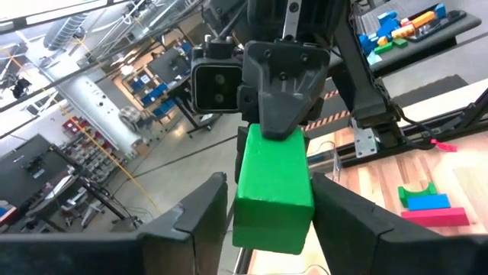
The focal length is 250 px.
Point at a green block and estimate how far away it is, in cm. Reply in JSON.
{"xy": [273, 202], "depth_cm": 9.0}
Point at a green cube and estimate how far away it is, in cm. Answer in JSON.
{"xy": [386, 46], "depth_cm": 85.3}
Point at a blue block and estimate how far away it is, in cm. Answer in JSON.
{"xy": [435, 202], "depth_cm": 41.7}
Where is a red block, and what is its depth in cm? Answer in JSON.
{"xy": [450, 217], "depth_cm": 39.2}
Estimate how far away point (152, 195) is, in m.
3.667
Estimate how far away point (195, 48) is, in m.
0.213
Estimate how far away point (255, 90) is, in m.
0.207
